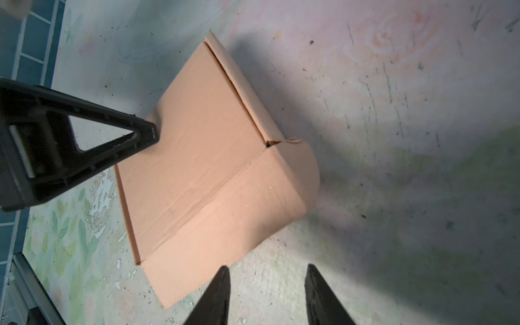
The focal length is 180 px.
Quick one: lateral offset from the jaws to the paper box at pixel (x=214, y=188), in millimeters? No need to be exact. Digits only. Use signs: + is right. -32
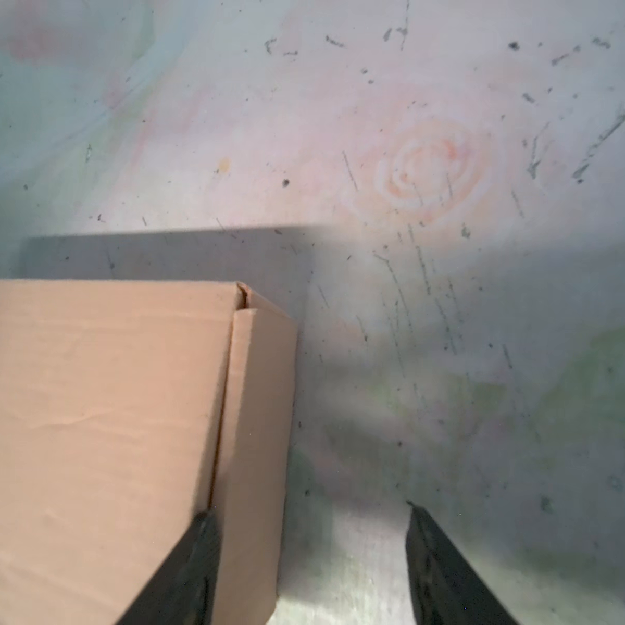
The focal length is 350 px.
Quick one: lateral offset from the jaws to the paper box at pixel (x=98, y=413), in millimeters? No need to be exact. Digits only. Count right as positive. -66
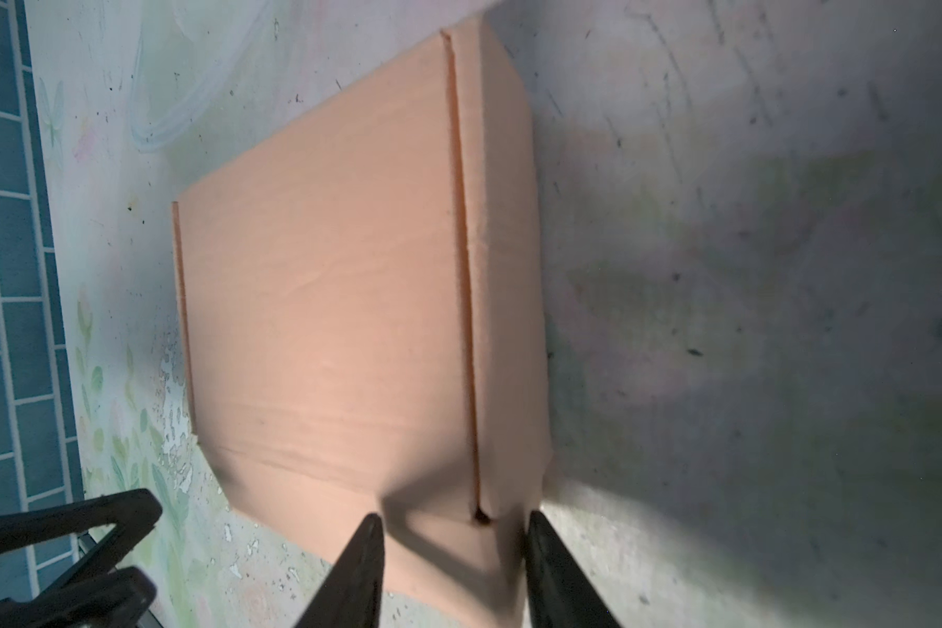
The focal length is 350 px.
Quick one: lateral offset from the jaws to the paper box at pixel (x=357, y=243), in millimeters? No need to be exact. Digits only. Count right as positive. -23
